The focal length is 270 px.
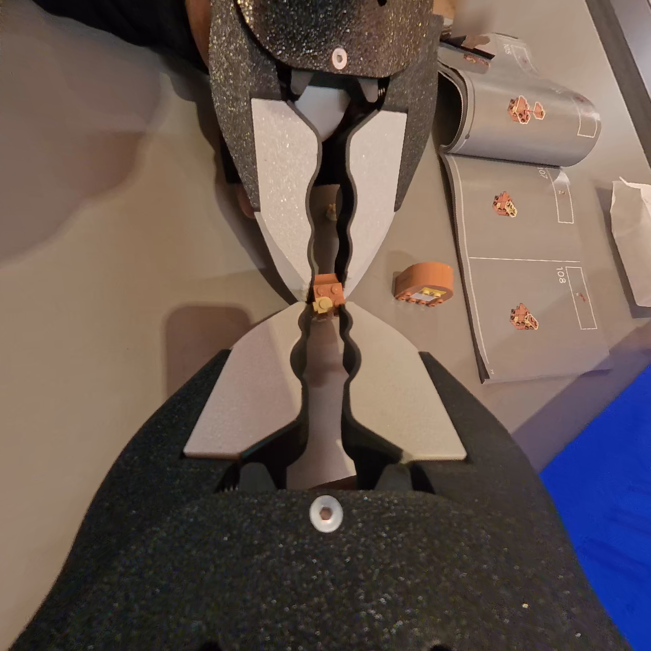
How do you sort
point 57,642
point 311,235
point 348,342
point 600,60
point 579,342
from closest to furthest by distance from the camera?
point 57,642
point 348,342
point 311,235
point 579,342
point 600,60

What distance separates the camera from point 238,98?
0.103 metres

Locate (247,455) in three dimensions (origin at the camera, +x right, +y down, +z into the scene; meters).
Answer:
(-0.018, 0.030, 0.063)

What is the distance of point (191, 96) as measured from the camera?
19.2 cm

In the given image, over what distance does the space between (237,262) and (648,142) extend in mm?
464

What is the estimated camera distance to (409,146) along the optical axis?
126 mm

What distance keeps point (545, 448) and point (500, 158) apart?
23.5 cm

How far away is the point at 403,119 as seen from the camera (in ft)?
0.397

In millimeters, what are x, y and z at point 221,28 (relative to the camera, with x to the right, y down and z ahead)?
(-36, -102, 94)

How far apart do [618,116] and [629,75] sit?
7.7cm

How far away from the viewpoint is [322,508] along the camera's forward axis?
0.052 m

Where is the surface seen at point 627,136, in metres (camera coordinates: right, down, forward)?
(0.328, -0.205, 0.297)

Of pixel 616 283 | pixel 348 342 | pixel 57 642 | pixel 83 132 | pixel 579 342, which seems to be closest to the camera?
pixel 57 642

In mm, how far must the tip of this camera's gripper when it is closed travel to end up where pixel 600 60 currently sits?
467

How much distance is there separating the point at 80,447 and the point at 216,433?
125 mm

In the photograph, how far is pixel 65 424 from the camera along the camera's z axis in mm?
139

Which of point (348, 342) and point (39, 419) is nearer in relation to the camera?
point (348, 342)

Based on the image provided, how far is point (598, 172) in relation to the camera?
273 mm

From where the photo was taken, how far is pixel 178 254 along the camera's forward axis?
0.169m

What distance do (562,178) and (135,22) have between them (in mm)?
351

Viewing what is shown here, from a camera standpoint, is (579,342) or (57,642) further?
(579,342)

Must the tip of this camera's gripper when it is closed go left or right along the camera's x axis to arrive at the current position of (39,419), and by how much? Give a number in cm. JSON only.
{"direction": "left", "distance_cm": 14.3}

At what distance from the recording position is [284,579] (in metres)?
0.042

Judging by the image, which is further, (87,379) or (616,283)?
(616,283)

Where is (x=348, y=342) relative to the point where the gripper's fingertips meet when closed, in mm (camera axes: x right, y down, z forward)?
(9, 16, -43)

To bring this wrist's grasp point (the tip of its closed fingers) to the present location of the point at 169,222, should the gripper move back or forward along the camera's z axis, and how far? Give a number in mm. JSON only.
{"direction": "forward", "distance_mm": 27}

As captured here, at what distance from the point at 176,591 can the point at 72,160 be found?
22.9cm
